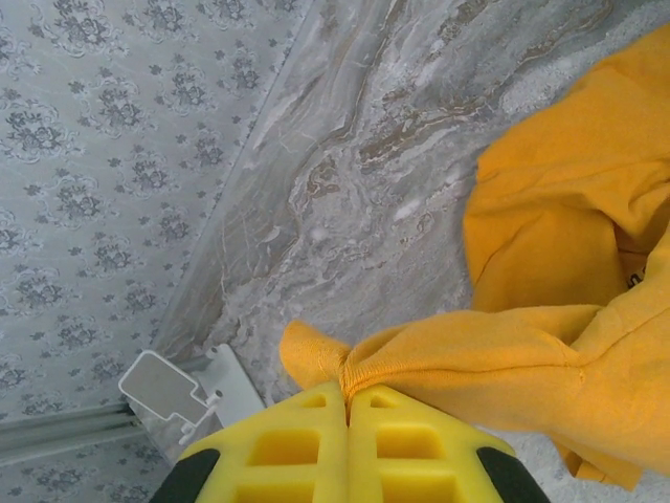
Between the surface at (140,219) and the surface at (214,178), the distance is 5 in.
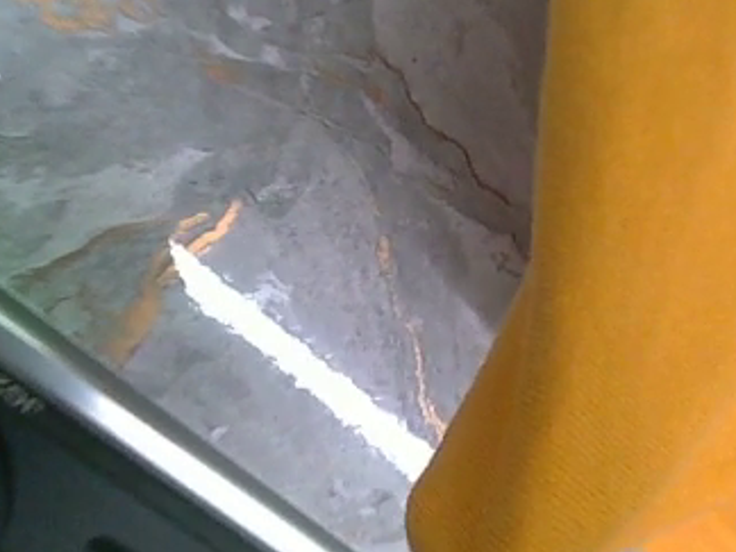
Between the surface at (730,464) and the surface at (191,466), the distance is 5 in.
